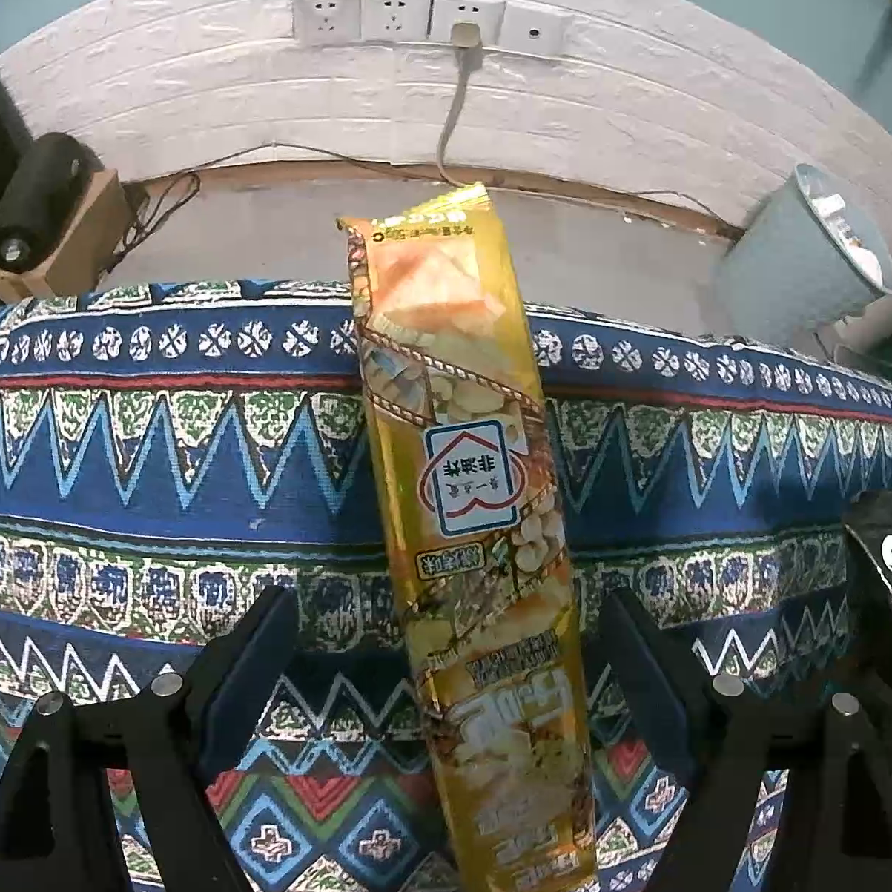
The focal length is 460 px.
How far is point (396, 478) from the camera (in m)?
0.095
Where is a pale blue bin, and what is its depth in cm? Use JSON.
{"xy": [788, 278], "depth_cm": 46.4}
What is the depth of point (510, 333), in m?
0.101
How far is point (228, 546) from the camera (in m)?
0.121
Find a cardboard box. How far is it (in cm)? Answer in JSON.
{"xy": [100, 221], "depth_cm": 47.8}
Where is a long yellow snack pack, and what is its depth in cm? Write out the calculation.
Location: (450, 375)
Edge pixels: (390, 566), (564, 538)
Span in pixels = √((564 − 390)² + (566 − 538)²) = 176 px
Physical span ≈ 3.9 cm
Distance = focal length × physical span ÷ span in pixels = 460 × 3.9 ÷ 176 = 10.2 cm
